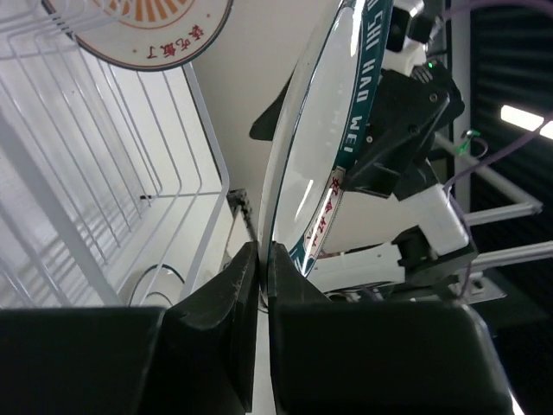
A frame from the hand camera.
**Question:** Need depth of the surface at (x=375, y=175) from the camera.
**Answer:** The surface at (x=375, y=175) is at a depth of 289 mm.

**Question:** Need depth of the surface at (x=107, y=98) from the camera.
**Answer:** The surface at (x=107, y=98) is at a depth of 422 mm.

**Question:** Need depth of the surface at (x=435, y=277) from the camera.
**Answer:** The surface at (x=435, y=277) is at a depth of 603 mm.

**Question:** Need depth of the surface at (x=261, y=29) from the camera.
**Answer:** The surface at (x=261, y=29) is at a depth of 894 mm.

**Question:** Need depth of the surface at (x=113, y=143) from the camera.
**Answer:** The surface at (x=113, y=143) is at a depth of 419 mm.

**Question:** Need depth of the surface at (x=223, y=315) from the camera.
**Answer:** The surface at (x=223, y=315) is at a depth of 70 mm.

